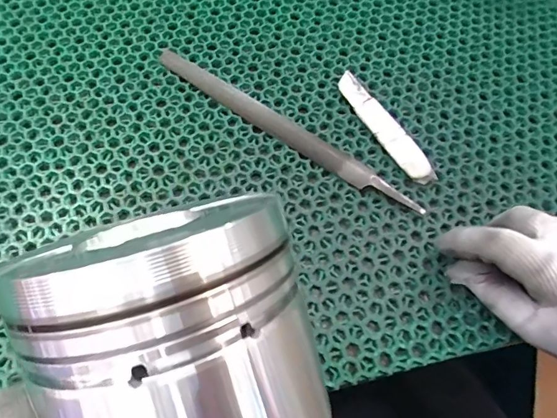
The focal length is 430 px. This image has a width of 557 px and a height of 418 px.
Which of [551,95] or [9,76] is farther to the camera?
[551,95]

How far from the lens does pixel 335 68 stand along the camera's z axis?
1.228 ft

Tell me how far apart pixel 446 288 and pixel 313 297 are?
0.09 meters

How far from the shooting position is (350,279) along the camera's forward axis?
0.30 m

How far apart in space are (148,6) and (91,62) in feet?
0.26

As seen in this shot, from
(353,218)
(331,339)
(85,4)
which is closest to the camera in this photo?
(331,339)

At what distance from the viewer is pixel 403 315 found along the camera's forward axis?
0.964 feet

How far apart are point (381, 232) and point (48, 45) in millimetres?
319

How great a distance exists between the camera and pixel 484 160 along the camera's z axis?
350 millimetres

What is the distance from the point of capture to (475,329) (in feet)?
0.96

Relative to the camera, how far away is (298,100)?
0.36 meters

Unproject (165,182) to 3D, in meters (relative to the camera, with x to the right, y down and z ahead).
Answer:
(-0.084, -0.020, 0.313)

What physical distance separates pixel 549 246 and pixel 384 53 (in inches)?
8.36

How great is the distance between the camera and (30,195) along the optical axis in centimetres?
29.7

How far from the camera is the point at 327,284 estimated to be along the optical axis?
0.974ft

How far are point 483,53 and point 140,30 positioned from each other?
0.31 meters

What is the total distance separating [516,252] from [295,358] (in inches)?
6.92

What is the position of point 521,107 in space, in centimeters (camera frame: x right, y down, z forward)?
(20.3, -8.6, 37.6)

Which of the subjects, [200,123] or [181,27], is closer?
[200,123]

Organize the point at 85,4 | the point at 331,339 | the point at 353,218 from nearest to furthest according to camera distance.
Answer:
the point at 331,339 → the point at 353,218 → the point at 85,4

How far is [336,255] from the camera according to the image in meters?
0.31

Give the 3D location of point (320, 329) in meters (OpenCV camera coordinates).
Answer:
(0.027, 0.080, 0.284)

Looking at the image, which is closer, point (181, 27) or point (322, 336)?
point (322, 336)
